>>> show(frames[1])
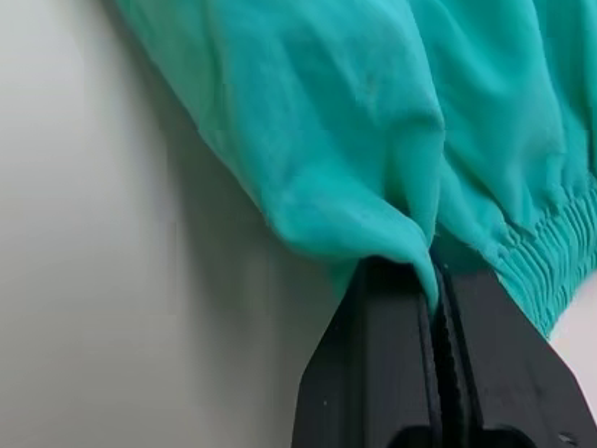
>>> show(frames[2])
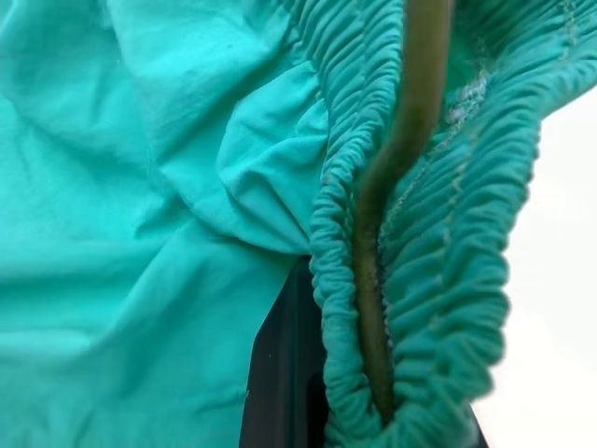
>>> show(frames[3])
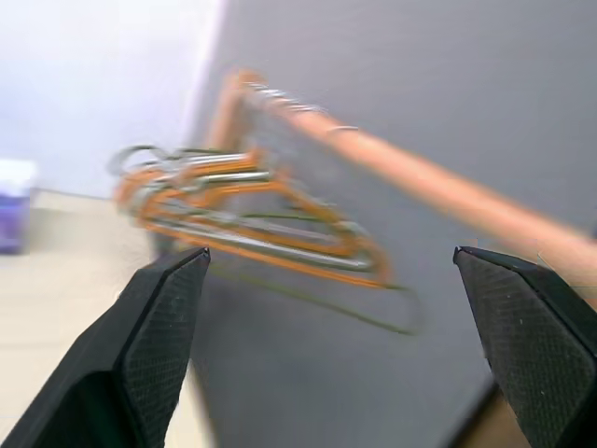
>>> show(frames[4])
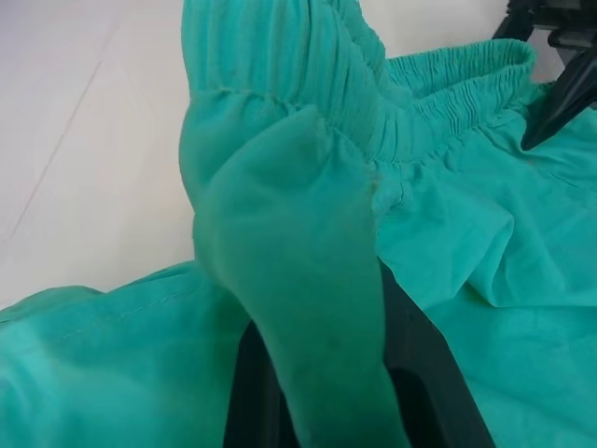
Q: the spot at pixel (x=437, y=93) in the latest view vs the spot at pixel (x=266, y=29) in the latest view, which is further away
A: The spot at pixel (x=437, y=93) in the latest view
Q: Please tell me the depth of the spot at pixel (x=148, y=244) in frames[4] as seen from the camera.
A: 0.224 m
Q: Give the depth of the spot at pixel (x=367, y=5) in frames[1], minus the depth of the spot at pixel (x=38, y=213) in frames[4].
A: -0.172 m
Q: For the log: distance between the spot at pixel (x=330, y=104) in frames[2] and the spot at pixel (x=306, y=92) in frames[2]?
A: 0.008 m
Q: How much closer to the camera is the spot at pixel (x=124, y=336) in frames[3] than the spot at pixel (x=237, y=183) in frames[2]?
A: 0.021 m
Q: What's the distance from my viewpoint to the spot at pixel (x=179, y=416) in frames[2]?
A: 0.090 m
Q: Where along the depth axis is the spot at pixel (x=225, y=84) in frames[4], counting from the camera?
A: 0.073 m
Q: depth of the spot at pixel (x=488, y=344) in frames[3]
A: 0.087 m
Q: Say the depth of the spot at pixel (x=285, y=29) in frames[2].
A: 0.088 m
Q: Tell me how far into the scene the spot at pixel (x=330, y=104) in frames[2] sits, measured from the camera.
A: 0.080 m
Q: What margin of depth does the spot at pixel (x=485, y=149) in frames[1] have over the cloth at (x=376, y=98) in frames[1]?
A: 0.021 m
